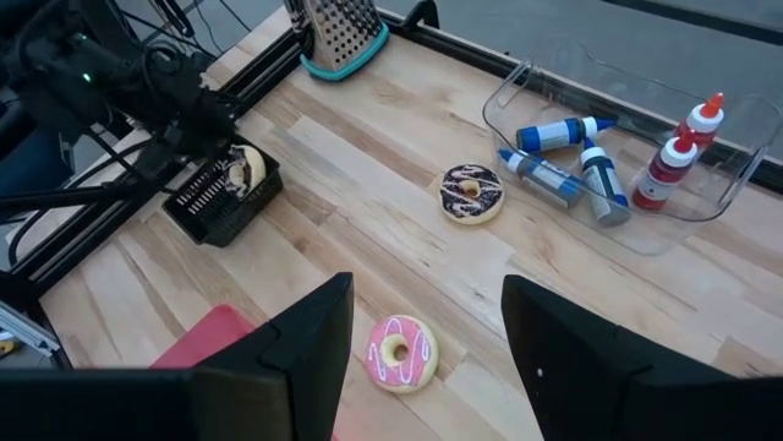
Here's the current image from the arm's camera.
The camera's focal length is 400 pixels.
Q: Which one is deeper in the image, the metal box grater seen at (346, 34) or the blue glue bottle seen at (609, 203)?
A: The metal box grater
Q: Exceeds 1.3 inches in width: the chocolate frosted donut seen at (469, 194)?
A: Yep
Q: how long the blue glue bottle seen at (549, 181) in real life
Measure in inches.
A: About 4.5 inches
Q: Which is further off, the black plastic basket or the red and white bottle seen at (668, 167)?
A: The black plastic basket
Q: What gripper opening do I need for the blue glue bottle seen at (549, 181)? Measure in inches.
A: About 1.4 inches
